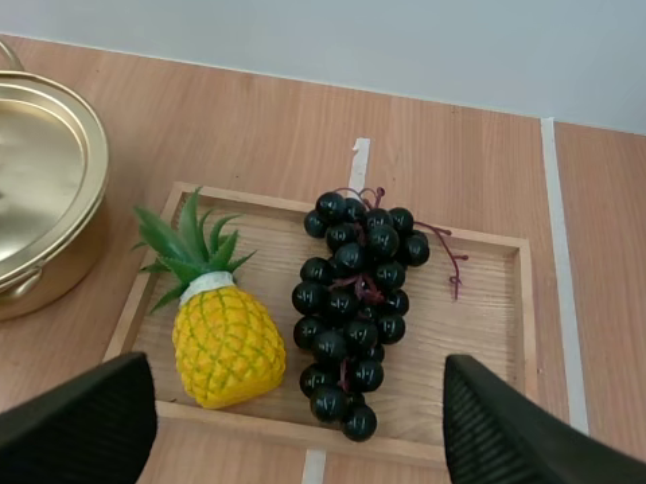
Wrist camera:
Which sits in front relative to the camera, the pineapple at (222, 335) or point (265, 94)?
the pineapple at (222, 335)
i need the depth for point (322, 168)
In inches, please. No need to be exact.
17 inches
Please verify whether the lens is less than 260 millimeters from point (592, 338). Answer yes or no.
no
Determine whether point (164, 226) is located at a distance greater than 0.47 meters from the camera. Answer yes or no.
no
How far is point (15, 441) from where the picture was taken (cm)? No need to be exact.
8 centimeters
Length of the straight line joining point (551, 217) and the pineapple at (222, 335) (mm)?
278 millimeters
